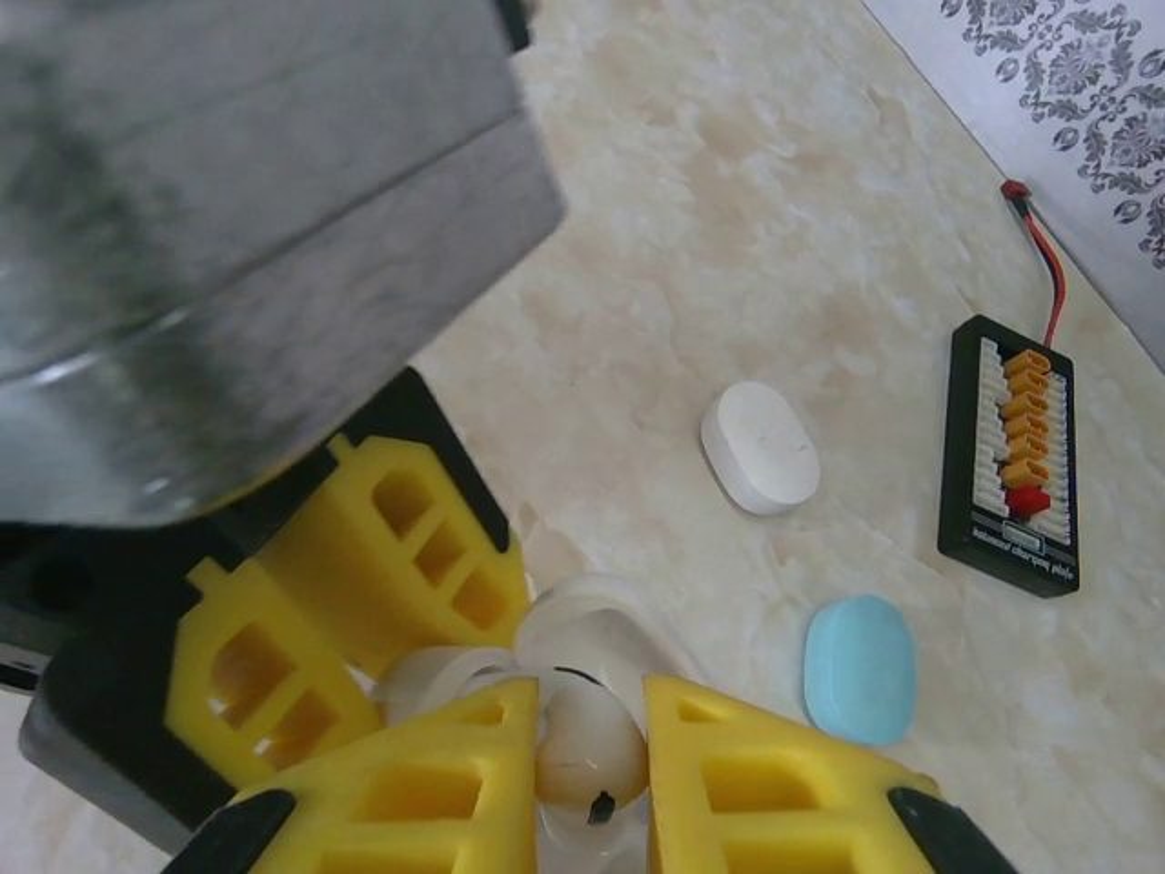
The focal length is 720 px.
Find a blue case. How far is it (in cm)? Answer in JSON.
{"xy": [858, 669], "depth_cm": 28.2}
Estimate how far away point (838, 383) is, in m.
0.371
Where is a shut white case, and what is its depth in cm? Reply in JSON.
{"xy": [758, 443], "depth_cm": 30.8}
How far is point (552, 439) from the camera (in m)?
0.310
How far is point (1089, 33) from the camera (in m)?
0.424
